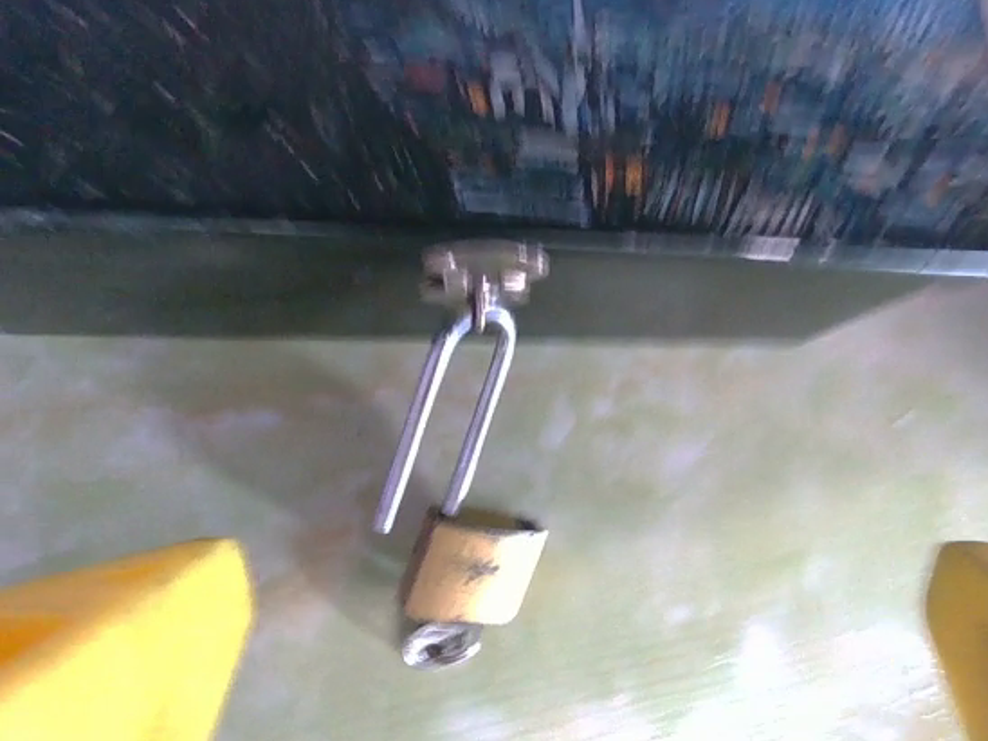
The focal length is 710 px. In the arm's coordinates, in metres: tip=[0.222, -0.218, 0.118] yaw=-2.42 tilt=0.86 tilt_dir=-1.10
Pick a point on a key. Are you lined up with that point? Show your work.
Key: at (440, 651)
Where the gripper would land if it went straight down: (490, 536)
Offset right in the image ~ -0.007 m
Offset up in the image ~ -0.028 m
Image right, in the arm's axes = (cos(yaw), sin(yaw)) = (cos(-2.42), sin(-2.42)) = (-0.751, -0.661)
Image up, in the arm's axes = (-sin(yaw), cos(yaw)) = (0.661, -0.751)
Move = offset right * image right + offset up * image up = -0.007 * (-0.751, -0.661) + (-0.028) * (0.661, -0.751) = (-0.013, 0.026) m
New position = tip + move = (0.222, -0.218) + (-0.013, 0.026) = (0.209, -0.192) m
Length of the move = sqrt((-0.013)**2 + 0.026**2) = 0.029 m
Lined up (within 0.02 m)? 0.029 >= 0.02, so no
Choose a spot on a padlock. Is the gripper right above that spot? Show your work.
Padlock: at (473, 570)
Where the gripper would land if it went straight down: (490, 536)
Offset right in the image ~ -0.003 m
Offset up in the image ~ -0.008 m
Image right, in the arm's axes = (cos(yaw), sin(yaw)) = (cos(-2.42), sin(-2.42)) = (-0.751, -0.661)
Image up, in the arm's axes = (-sin(yaw), cos(yaw)) = (0.661, -0.751)
Move = offset right * image right + offset up * image up = -0.003 * (-0.751, -0.661) + (-0.008) * (0.661, -0.751) = (-0.003, 0.008) m
New position = tip + move = (0.222, -0.218) + (-0.003, 0.008) = (0.219, -0.210) m
Length of the move = sqrt((-0.003)**2 + 0.008**2) = 0.009 m
Lined up (within 0.02 m)? 0.009 < 0.02, so yes
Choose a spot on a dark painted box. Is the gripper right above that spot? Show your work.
Dark painted box: at (686, 78)
Where the gripper would land if it went straight down: (490, 536)
Offset right in the image ~ 0.026 m
Offset up in the image ~ 0.088 m
Image right, in the arm's axes = (cos(yaw), sin(yaw)) = (cos(-2.42), sin(-2.42)) = (-0.751, -0.661)
Image up, in the arm's axes = (-sin(yaw), cos(yaw)) = (0.661, -0.751)
Move = offset right * image right + offset up * image up = 0.026 * (-0.751, -0.661) + 0.088 * (0.661, -0.751) = (0.039, -0.083) m
New position = tip + move = (0.222, -0.218) + (0.039, -0.083) = (0.261, -0.301) m
Length of the move = sqrt(0.039**2 + (-0.083)**2) = 0.092 m
Lined up (within 0.02 m)? 0.092 >= 0.02, so no
